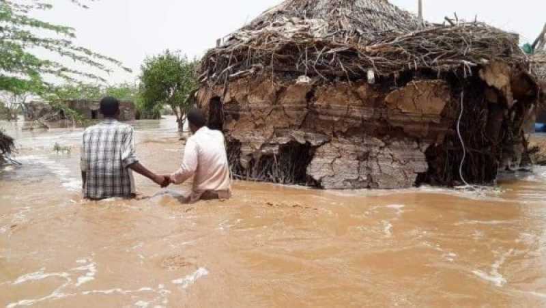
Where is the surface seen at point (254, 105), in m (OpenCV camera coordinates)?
(-0.30, -0.80, 7.03)

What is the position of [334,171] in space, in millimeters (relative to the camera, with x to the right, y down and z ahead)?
(936, 269, 6484)

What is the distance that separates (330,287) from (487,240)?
1.87m

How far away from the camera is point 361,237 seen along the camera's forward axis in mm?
3779

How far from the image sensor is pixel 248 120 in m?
7.19

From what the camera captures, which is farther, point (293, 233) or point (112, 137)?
point (112, 137)

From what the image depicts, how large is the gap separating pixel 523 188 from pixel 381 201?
116 inches

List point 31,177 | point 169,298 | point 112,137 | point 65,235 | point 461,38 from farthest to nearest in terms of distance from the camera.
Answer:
point 31,177, point 461,38, point 112,137, point 65,235, point 169,298

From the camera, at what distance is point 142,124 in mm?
32719

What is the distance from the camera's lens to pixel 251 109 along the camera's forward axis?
23.3ft

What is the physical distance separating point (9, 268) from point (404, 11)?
758cm

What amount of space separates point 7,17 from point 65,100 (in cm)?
193

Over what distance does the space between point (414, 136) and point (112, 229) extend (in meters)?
4.63

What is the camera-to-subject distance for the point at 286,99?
22.0 feet

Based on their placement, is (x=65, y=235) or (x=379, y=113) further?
(x=379, y=113)

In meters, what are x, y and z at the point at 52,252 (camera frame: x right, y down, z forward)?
(-1.71, 0.77, 3.33)

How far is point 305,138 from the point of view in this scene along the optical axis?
671 cm

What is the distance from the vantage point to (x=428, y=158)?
6.95m

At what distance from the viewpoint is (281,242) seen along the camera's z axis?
3578 mm

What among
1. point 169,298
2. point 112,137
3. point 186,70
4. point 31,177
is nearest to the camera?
point 169,298

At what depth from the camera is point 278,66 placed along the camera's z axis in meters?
6.79

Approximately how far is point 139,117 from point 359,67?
36428 millimetres

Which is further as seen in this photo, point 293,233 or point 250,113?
point 250,113
